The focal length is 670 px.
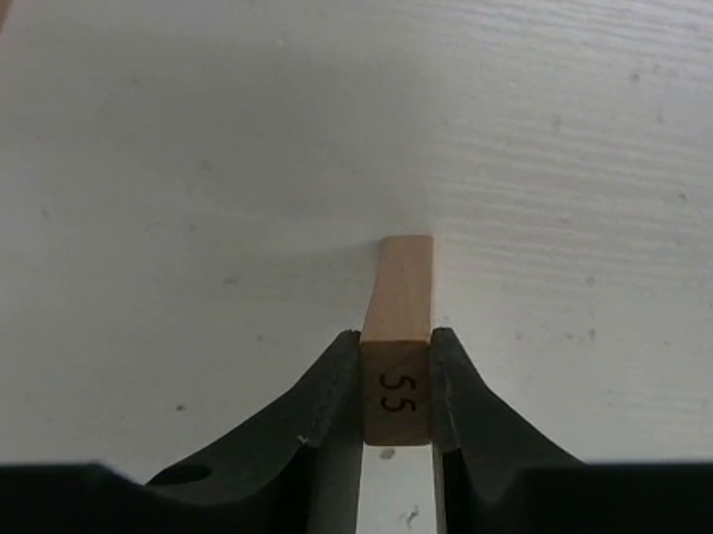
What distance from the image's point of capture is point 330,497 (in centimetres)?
8.6

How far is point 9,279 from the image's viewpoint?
21.7 centimetres

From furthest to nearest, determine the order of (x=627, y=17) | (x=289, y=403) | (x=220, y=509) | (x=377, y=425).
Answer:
1. (x=627, y=17)
2. (x=377, y=425)
3. (x=289, y=403)
4. (x=220, y=509)

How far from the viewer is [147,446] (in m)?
0.233

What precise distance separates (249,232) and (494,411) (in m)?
0.128

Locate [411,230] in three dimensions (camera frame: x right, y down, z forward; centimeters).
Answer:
(1.7, -1.1, 20.3)

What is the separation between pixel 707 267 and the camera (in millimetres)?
199

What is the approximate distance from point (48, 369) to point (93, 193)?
0.205 ft

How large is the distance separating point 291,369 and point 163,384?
43mm

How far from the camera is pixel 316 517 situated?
2.98 inches

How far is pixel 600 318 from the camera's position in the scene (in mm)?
207

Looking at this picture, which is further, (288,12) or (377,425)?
(288,12)

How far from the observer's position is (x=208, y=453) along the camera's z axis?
0.278ft

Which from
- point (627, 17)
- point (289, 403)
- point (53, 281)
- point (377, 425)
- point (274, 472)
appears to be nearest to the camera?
point (274, 472)

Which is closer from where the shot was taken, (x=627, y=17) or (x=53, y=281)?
(x=627, y=17)

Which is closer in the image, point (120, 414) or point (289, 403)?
point (289, 403)

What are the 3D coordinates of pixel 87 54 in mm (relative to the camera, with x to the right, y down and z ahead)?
(-75, -60, 194)

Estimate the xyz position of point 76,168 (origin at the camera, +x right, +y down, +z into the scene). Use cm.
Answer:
(-8.2, -2.9, 20.4)

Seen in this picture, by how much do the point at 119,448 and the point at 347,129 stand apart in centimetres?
13.3

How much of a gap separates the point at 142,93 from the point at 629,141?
0.464ft

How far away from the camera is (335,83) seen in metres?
0.191

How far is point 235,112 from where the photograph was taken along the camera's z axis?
0.196m

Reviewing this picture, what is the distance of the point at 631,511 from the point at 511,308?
180mm
